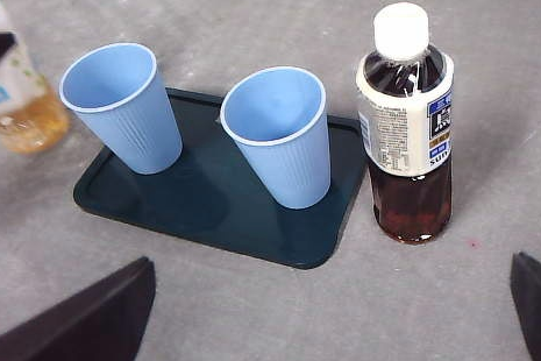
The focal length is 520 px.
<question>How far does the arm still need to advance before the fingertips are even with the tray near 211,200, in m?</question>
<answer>0.326 meters ahead.</answer>
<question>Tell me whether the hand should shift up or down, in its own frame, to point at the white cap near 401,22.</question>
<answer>It's up.</answer>
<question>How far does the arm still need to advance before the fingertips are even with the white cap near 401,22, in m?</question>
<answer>0.193 meters ahead.</answer>
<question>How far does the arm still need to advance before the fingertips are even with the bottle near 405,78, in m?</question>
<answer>0.195 meters ahead.</answer>
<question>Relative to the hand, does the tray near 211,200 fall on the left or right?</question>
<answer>Left!</answer>
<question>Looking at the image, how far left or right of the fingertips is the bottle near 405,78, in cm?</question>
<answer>About 4.2 centimeters to the right, I think.</answer>
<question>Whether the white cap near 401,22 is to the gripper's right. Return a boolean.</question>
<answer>True</answer>
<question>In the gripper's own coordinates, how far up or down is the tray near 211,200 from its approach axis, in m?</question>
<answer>Move 0.149 meters down.</answer>
